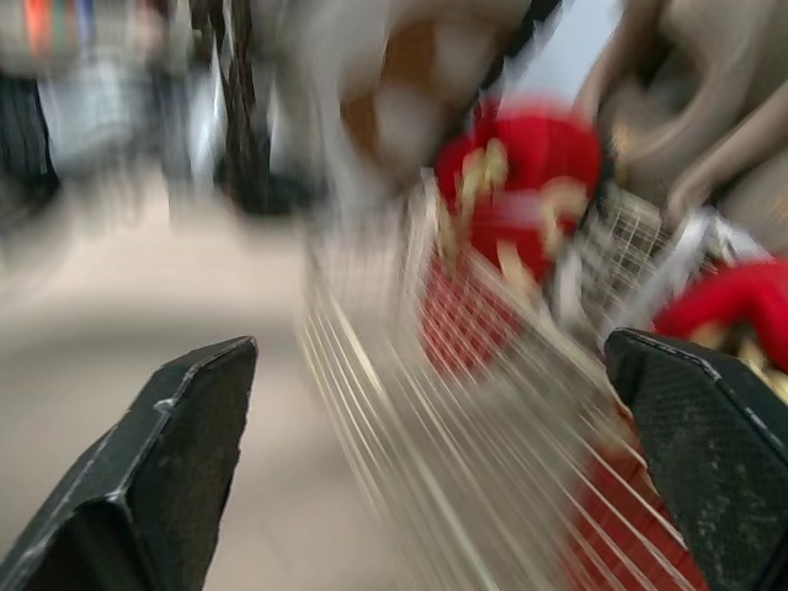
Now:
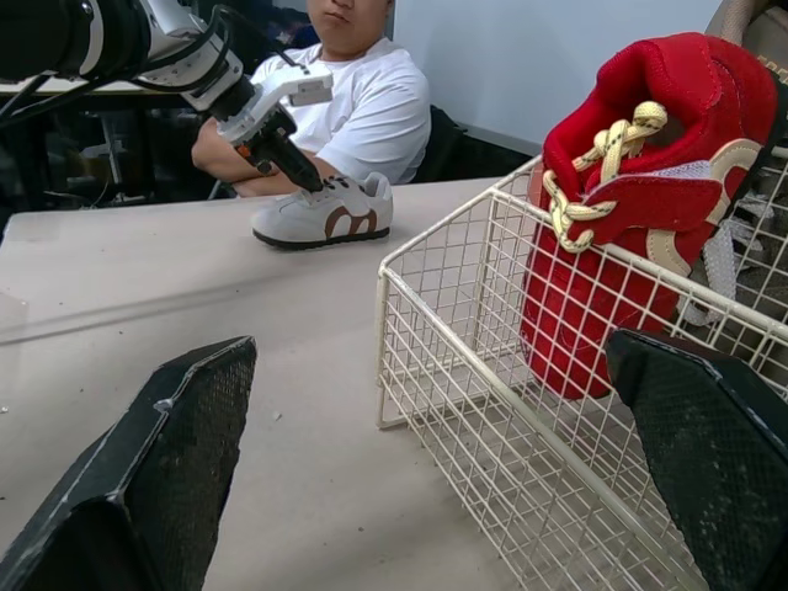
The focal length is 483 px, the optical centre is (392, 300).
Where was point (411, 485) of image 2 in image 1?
[326, 444]
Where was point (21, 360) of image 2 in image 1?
[17, 317]
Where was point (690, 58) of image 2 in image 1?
[531, 129]
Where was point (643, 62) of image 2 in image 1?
[500, 127]
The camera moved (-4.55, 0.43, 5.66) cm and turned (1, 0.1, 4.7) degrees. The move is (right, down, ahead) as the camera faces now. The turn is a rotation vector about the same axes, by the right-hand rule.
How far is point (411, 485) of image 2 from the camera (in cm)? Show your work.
Match in image 1: (326, 444)
Lens distortion: small
With the camera's turn undone = (326, 444) rotated by (-1, -0.1, -4.7) degrees = (337, 458)
Shift in x = 337 - 411 = -74 px
Pixels from centre = 337 - 392 = -55 px
Depth = (focal length · move right - pixels from centre · move ahead) / shift = (483 · (-4.55) - (-55) · 5.66) / (-74) = (-2197.65 - (-311.3)) / (-74) = -1886.35 / (-74) = 25.5 cm
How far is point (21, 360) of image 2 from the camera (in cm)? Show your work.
Match in image 1: (17, 317)
Lens distortion: small
With the camera's turn undone = (17, 317) rotated by (-1, -0.1, -4.7) degrees = (18, 356)
Shift in y = 356 - 360 = -4 px, too small to triangulate
Estimated depth ≈ 32.5 cm
